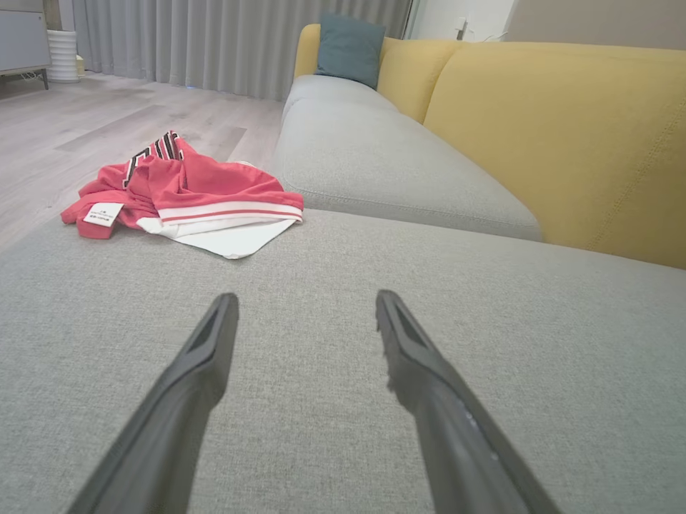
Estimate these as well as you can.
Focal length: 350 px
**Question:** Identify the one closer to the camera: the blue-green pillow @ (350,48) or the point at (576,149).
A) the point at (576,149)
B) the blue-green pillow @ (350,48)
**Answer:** A

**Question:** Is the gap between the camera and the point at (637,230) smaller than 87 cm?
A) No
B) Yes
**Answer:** B

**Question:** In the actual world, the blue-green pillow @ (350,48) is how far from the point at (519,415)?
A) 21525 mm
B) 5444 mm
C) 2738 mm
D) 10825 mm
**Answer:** C

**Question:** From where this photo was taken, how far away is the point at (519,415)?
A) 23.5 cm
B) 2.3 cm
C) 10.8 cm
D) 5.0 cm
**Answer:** A

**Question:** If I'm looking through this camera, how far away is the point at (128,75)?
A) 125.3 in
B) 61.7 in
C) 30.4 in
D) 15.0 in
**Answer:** A

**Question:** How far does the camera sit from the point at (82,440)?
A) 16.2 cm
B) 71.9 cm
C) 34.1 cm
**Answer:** A

